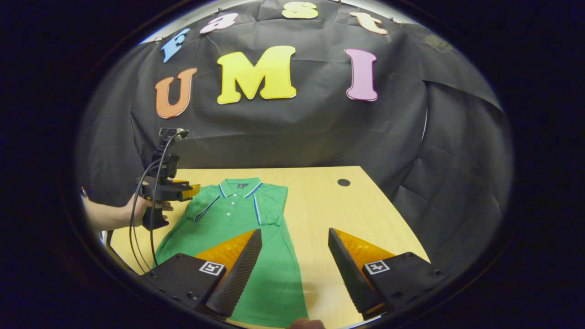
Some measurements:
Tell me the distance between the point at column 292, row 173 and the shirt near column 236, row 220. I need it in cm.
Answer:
Approximately 34.3 centimetres
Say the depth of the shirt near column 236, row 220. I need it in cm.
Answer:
Approximately 38.9 centimetres
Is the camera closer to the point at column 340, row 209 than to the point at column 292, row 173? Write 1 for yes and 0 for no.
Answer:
1
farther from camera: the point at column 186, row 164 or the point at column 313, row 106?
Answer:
The point at column 186, row 164
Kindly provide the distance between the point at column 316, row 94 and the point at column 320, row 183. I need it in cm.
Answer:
Approximately 40.9 centimetres
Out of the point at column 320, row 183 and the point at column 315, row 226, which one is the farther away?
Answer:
The point at column 320, row 183
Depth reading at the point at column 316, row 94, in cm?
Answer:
Approximately 50.9 centimetres
